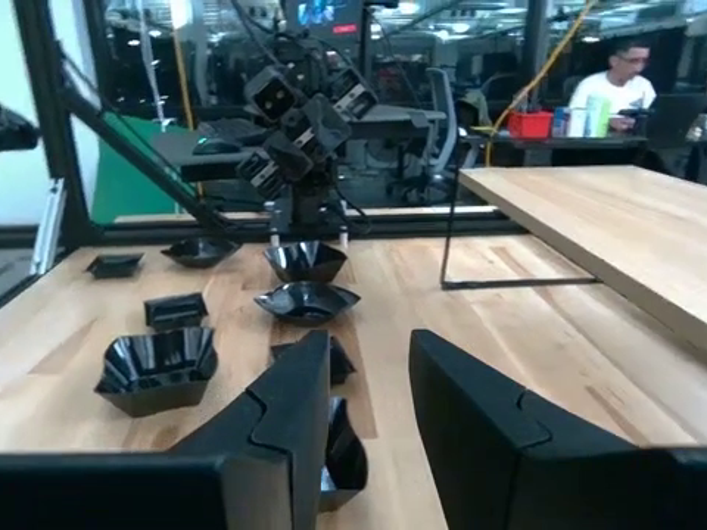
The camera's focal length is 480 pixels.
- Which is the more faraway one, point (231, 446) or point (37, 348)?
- point (37, 348)
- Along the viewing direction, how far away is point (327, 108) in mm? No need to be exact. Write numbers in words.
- five hundred thirty-nine millimetres
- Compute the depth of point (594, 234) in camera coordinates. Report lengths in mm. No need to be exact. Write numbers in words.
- three hundred six millimetres
